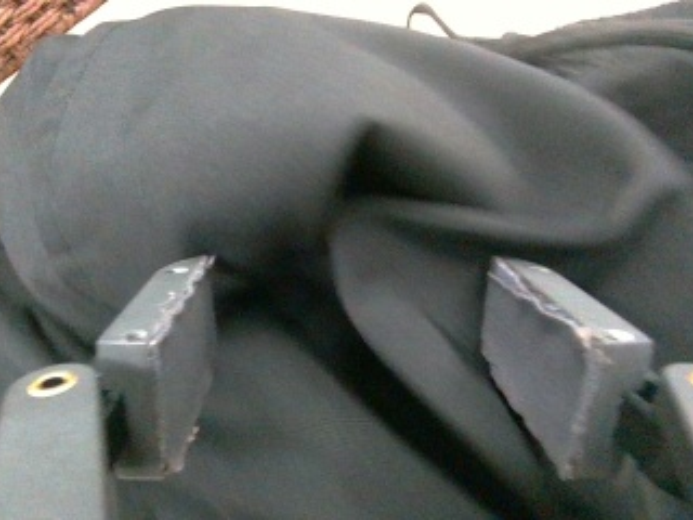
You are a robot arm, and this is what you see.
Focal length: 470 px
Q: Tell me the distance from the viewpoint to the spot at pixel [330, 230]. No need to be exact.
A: roughly 10 centimeters
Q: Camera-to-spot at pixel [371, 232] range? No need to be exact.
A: roughly 10 centimeters
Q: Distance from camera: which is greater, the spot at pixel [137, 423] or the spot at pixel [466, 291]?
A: the spot at pixel [466, 291]
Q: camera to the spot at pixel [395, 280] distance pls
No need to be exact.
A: roughly 10 centimeters
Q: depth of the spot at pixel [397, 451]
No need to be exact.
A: roughly 9 centimeters
